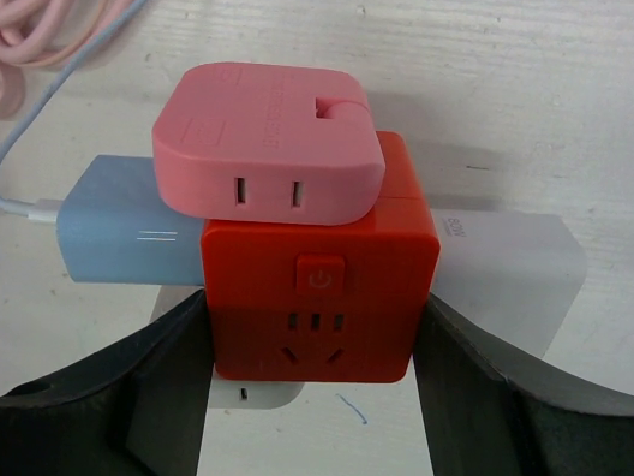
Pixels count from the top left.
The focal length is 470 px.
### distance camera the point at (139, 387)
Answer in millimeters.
The point at (139, 387) sits 84 mm from the camera.

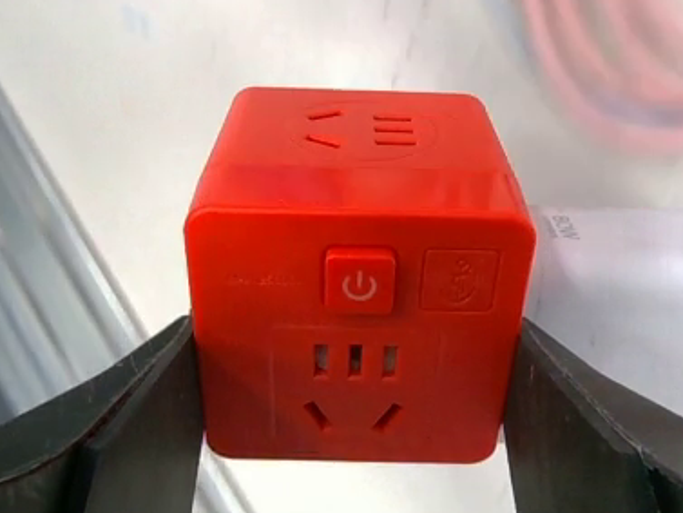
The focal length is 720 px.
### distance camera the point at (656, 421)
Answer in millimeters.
The point at (656, 421) sits 88 mm from the camera.

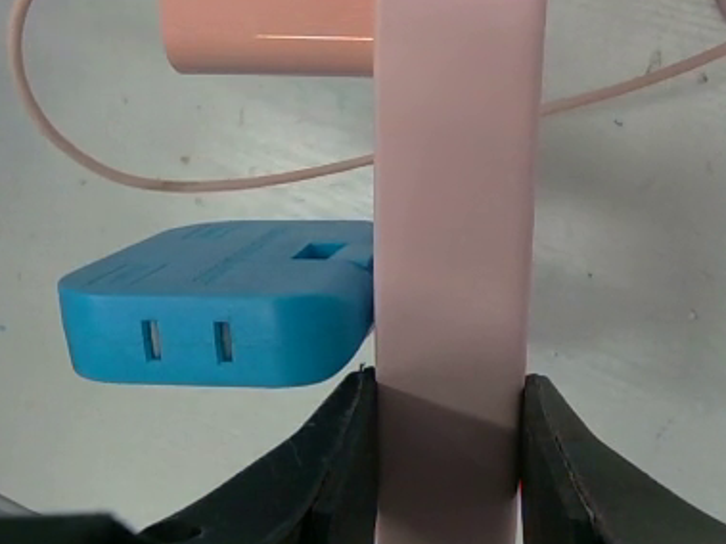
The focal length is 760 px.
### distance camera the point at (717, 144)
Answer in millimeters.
The point at (717, 144) sits 214 mm from the camera.

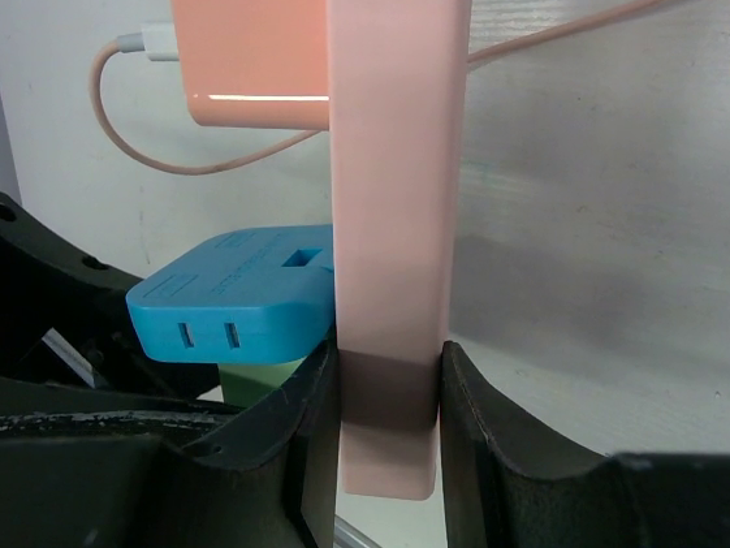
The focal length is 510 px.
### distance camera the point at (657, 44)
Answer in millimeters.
The point at (657, 44) sits 151 mm from the camera.

